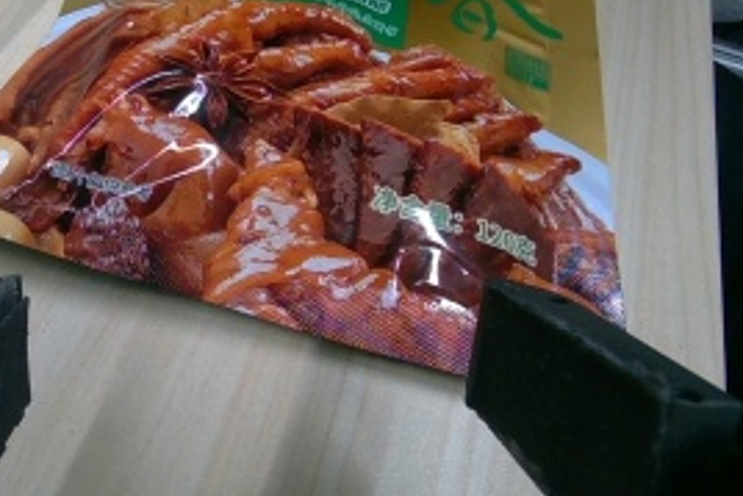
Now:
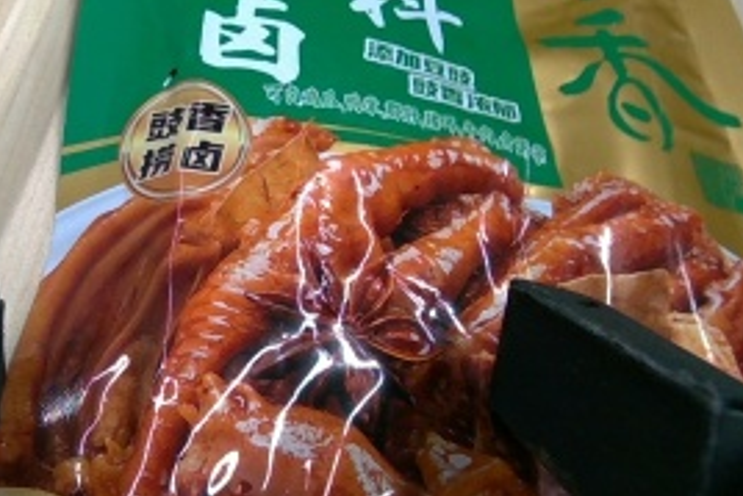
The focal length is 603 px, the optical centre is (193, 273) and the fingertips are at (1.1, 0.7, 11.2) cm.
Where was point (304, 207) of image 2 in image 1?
[208, 20]
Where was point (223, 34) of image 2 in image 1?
out of view
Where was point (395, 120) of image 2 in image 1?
out of view
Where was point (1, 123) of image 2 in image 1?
out of view
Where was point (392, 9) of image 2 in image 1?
out of view
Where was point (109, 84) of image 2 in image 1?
out of view
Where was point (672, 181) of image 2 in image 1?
[483, 58]
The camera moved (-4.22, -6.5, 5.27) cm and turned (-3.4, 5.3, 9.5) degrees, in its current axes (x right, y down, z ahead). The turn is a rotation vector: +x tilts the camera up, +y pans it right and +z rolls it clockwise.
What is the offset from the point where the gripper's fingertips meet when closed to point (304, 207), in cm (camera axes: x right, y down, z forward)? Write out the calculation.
In image 1: (208, 20)
Lens distortion: small
Without the rotation = (208, 20) rotated by (3.4, -5.3, -9.5) degrees = (106, -19)
Disparity in y = -19 - 207 = -226 px
Pixels from centre = -19 - 273 = -292 px
Depth = (focal length * move down - pixels from centre * move ahead) / disparity = (603 * (-6.5) - (-292) * 5.27) / (-226) = (-3919.5 - (-1538.84)) / (-226) = -2380.66 / (-226) = 10.5 cm
Right of the camera = (x - centre x) * depth / focal length = (304 - 193) * 10.5 / 603 = 1.9 cm
Down from the camera = (y - centre y) * depth / focal length = (207 - 273) * 10.5 / 603 = -1.1 cm
Offset = (right, down, depth) - fingertips = (1.9, -1.1, 10.5) - (1.1, 0.7, 11.2) = (0.8, -1.8, -0.7) cm
Between the fingers? no
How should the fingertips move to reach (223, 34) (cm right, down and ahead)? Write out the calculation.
In image 1: out of view, so can't triangulate
Depth ~ 12.3 cm
Right of the camera = (x - centre x) * depth / focal length = (223 - 193) * 12.3 / 603 = 0.6 cm
Down from the camera = (y - centre y) * depth / focal length = (34 - 273) * 12.3 / 603 = -4.9 cm
Offset = (right, down, depth) - fingertips = (0.6, -4.9, 12.3) - (1.1, 0.7, 11.2) = (-0.5, -5.6, 1.1) cm
Between the fingers? no
